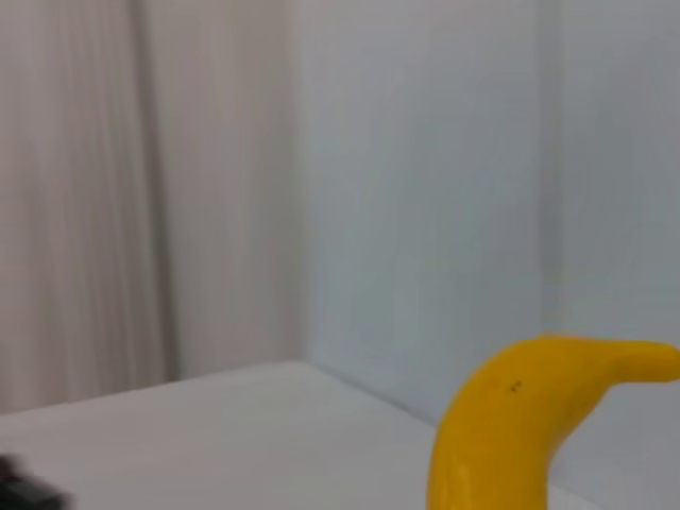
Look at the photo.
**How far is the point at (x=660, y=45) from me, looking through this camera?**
407 mm

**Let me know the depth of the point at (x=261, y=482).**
515 mm

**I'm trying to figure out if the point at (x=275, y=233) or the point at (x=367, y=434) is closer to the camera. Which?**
the point at (x=367, y=434)

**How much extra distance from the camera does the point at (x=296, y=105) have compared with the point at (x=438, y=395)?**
184 mm

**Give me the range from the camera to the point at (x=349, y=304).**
770 mm

